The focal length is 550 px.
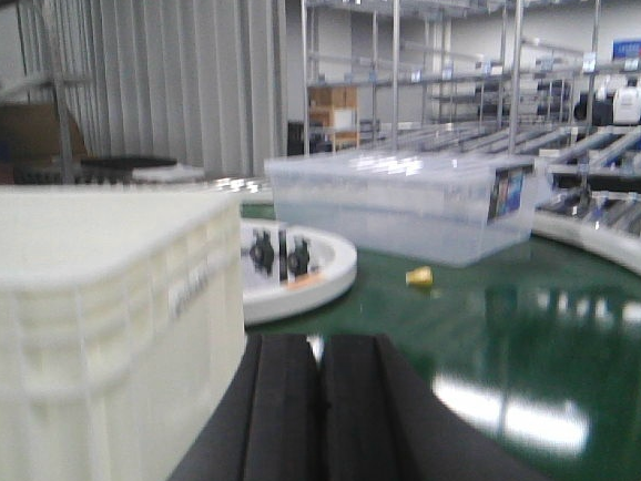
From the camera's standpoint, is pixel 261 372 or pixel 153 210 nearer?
pixel 261 372

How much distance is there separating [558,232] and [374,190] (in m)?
0.412

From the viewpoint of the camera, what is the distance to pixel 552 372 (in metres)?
0.621

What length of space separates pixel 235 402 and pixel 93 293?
209 mm

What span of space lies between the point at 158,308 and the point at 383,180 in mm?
803

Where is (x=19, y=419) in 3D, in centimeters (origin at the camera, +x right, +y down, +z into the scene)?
(-15.8, 9.4, 29.2)

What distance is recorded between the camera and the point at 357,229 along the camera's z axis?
115.0 cm

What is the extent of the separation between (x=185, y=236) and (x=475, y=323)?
492mm

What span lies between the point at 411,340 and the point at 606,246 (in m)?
0.560

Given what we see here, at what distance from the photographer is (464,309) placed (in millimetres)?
802

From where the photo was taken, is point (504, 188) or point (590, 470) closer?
point (590, 470)

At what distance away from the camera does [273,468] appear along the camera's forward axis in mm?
81

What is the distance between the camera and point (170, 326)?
371mm

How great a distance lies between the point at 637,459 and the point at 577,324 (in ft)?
0.949

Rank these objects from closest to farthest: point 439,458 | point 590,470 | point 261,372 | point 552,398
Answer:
point 439,458 < point 261,372 < point 590,470 < point 552,398

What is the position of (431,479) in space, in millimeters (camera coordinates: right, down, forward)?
(15, 33, 76)

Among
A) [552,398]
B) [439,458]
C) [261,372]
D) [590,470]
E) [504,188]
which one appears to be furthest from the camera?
[504,188]

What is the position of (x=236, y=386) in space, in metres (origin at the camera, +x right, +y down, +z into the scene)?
(-0.016, 0.028, 0.104)

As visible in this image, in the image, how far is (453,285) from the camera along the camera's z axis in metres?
0.911

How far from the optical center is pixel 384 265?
1024mm

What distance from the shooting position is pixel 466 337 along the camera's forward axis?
71.2 cm

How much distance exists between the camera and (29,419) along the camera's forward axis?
29.1 cm
